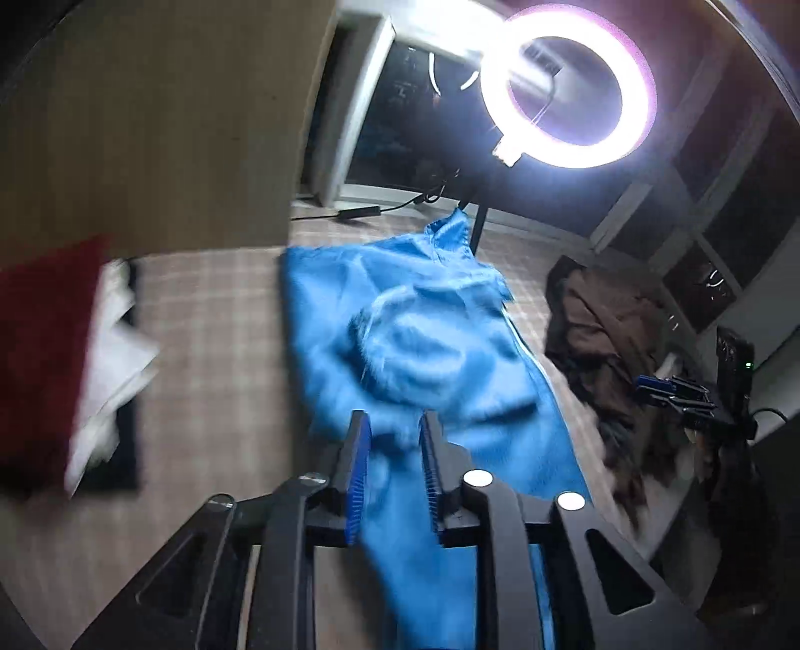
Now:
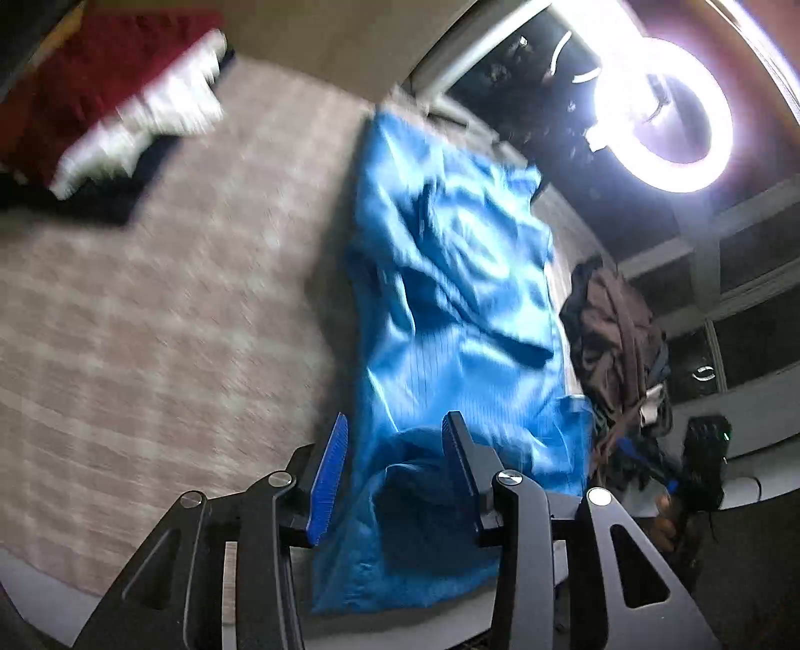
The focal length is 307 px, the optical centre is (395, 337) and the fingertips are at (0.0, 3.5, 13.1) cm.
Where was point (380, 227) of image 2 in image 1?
[325, 405]
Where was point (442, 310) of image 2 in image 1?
[406, 450]
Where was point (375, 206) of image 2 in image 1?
[315, 383]
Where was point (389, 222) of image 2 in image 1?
[331, 393]
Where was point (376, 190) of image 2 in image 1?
[309, 365]
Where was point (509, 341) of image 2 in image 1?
[490, 418]
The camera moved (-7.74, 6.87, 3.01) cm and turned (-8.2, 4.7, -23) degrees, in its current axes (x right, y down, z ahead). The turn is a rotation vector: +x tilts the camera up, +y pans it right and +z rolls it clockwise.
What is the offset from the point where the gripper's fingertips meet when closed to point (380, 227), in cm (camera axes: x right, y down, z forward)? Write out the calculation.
Match in image 1: (325, 405)
Lens distortion: small
Without the rotation = (325, 405) rotated by (8.2, -4.7, 23) degrees = (287, 324)
Parallax in y = 324 − 227 = 97 px
Pixels from centre = 324 − 337 = -13 px
Depth = (focal length × move down − pixels from centre × move ahead) / parallax = (307 × 6.87 − (-13) × 3.01) / 97 = (2109.09 − (-39.13)) / 97 = 2148.22 / 97 = 22.1 cm
Right of the camera ≈ -1.1 cm
Down from the camera ≈ -8.3 cm
Offset = (right, down, depth) − fingertips = (-1.1, -8.3, 22.1) − (0.0, 3.5, 13.1) = (-1.1, -11.8, 9.0) cm
Would closing now pinch that exact spot? no
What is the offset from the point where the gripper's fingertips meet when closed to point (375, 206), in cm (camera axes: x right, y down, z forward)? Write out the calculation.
Match in image 1: (315, 383)
Lens distortion: small
Without the rotation = (315, 383) rotated by (8.2, -4.7, 23) degrees = (285, 300)
Parallax in y = 300 − 206 = 94 px
Pixels from centre = 300 − 337 = -37 px
Depth = (focal length × move down − pixels from centre × move ahead) / parallax = (307 × 6.87 − (-37) × 3.01) / 94 = (2109.09 − (-111.37)) / 94 = 2220.46 / 94 = 23.6 cm
Right of the camera ≈ -1.7 cm
Down from the camera ≈ -10.8 cm
Offset = (right, down, depth) − fingertips = (-1.7, -10.8, 23.6) − (0.0, 3.5, 13.1) = (-1.7, -14.3, 10.5) cm
Would closing now pinch that exact spot? no
